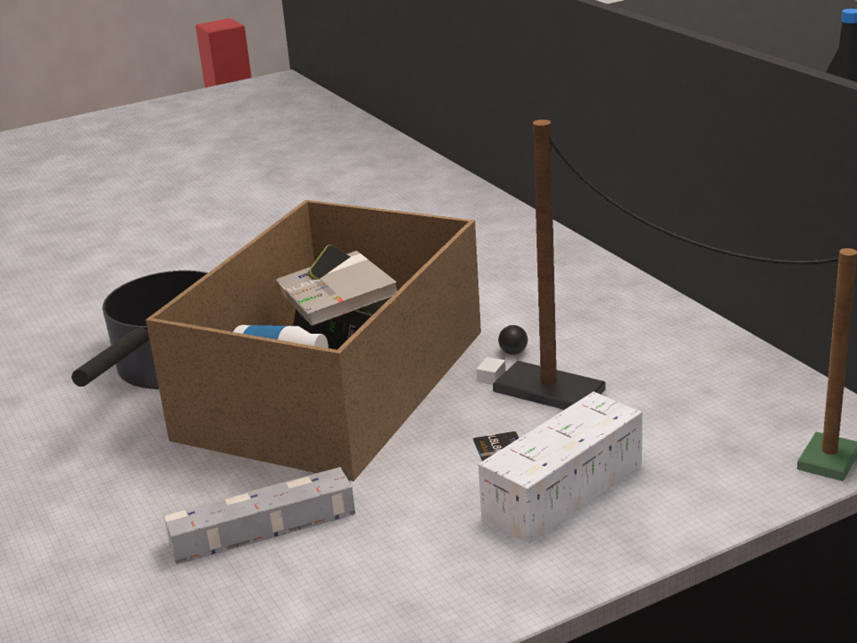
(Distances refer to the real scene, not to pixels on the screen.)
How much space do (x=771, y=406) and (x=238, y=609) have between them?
0.693 meters

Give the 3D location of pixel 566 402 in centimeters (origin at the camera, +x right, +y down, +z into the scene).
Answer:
(17.0, 10.0, 158.2)

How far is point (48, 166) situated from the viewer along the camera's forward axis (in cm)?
250.8

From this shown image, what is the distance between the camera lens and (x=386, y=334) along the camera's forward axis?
4.952ft

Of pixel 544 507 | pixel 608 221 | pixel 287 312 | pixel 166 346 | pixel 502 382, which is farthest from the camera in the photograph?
pixel 608 221

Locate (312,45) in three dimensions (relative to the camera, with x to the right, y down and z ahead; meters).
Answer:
(-0.258, -0.611, 2.836)

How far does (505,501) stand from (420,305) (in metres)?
0.319

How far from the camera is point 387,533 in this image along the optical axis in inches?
54.85

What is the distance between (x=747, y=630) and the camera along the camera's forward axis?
194.0 centimetres

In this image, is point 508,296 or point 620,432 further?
point 508,296

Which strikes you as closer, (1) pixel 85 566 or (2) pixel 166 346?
(1) pixel 85 566

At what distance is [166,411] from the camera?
156.7cm

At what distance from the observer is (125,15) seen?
14.315 ft

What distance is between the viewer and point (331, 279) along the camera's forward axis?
5.440 ft

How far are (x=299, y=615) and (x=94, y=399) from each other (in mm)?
549

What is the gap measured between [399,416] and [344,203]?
74.6 cm

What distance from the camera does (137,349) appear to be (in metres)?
1.681
